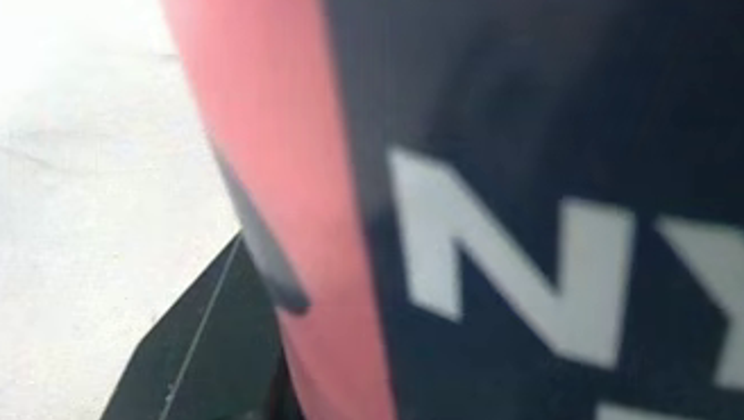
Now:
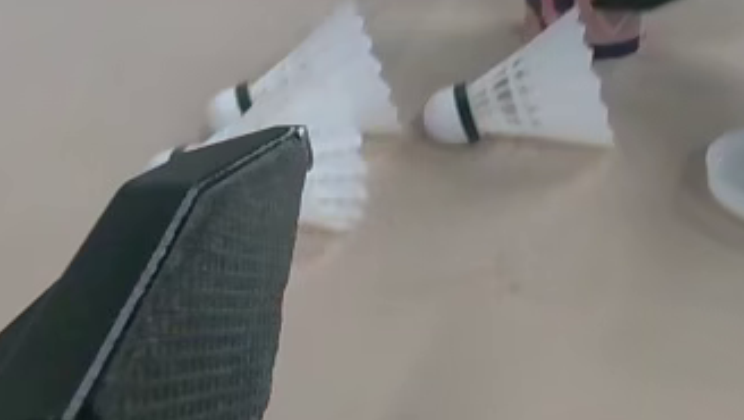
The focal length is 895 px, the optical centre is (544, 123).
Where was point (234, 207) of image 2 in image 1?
on the gripper
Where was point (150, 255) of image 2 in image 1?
on the gripper
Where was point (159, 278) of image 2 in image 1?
on the gripper
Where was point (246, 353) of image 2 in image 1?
on the gripper
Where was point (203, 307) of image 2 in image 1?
on the gripper
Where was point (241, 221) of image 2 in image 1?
on the gripper
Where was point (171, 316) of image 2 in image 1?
on the gripper
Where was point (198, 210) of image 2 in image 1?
on the gripper
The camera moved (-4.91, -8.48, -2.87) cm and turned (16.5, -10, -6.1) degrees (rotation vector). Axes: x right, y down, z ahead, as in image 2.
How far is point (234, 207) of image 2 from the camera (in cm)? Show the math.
Same point in image 1: it moves with the camera, so can't triangulate
Depth by eye ≈ 7.8 cm
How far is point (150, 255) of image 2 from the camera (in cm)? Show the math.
Same point in image 1: it moves with the camera, so can't triangulate
Depth by eye ≈ 6.5 cm
